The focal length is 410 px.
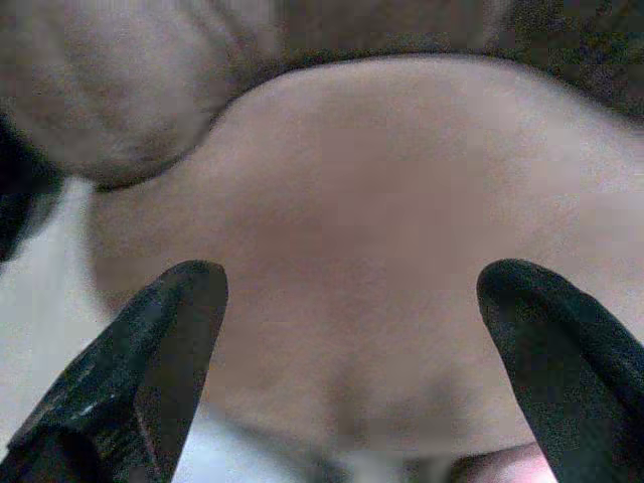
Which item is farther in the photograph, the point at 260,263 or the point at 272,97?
the point at 272,97

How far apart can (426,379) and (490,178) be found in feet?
0.735

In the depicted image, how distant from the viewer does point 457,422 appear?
14.07 inches

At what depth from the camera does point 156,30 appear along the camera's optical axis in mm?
419

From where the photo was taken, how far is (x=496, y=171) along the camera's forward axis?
44.3 centimetres

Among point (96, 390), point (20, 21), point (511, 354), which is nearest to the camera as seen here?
point (96, 390)

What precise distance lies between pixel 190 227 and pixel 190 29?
0.750ft

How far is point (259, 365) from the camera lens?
1.186 ft

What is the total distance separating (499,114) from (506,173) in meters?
0.109

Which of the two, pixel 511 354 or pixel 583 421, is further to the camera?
pixel 511 354

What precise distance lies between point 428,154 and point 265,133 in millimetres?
193

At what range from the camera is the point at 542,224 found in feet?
1.344

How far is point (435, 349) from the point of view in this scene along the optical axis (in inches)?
14.08

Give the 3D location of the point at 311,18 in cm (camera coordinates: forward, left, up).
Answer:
(54.7, 1.8, 30.1)

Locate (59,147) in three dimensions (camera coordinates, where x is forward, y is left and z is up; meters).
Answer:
(0.405, 0.264, 0.095)

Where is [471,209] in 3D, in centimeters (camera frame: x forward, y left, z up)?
(41.4, -14.9, 3.3)

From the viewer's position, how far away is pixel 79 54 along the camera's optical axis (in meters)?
0.366

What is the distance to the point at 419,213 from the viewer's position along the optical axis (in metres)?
0.409

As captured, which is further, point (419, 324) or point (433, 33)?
point (433, 33)

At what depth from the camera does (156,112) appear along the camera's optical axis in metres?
0.438

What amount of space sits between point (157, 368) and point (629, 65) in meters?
0.640

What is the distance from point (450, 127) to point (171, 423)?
479mm

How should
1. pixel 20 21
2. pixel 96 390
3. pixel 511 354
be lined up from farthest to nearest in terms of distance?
1. pixel 20 21
2. pixel 511 354
3. pixel 96 390
